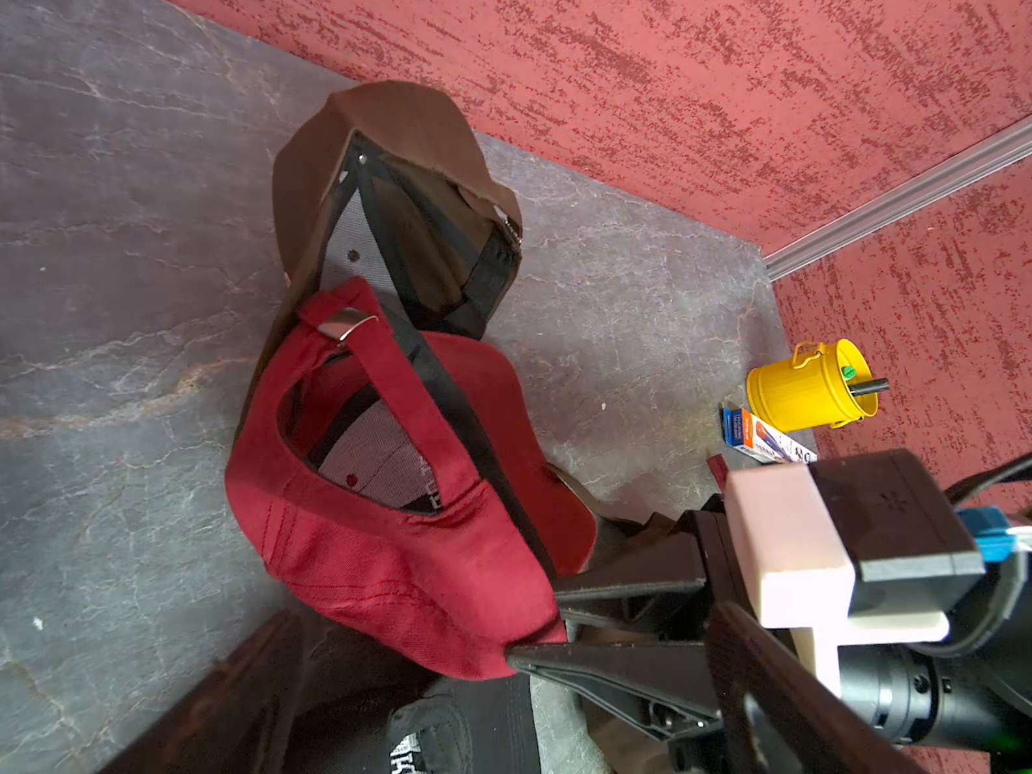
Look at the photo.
How wide do my fingers need to spread to hold the red fabric at pixel (439, 582)? Use cm. A rough figure will do.

9 centimeters

How big is the red fabric at pixel (439, 582) along its longest side? Use cm. A rough figure will do.

15 centimeters

Next, the distance between the metal buckle at pixel (347, 319) and the red fabric at pixel (439, 582). Use cm. A rough figure will do.

11 centimeters

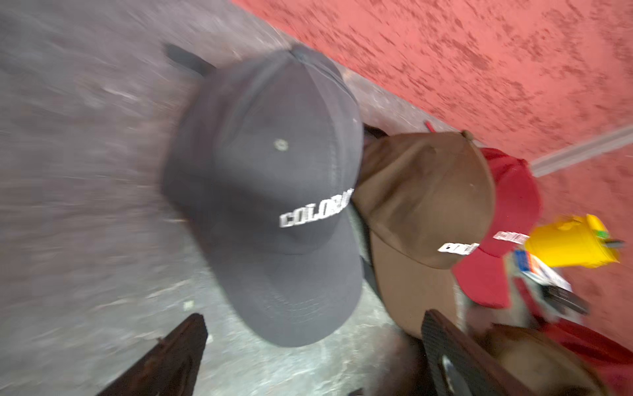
How big is the brown cap at pixel (423, 198) along its longest side? Use cm. A rough figure will do.

22 centimeters

Next, the distance between the dark cap at pixel (262, 165) and the brown cap at pixel (423, 198). Use cm. A rough figure will do.

17 centimeters

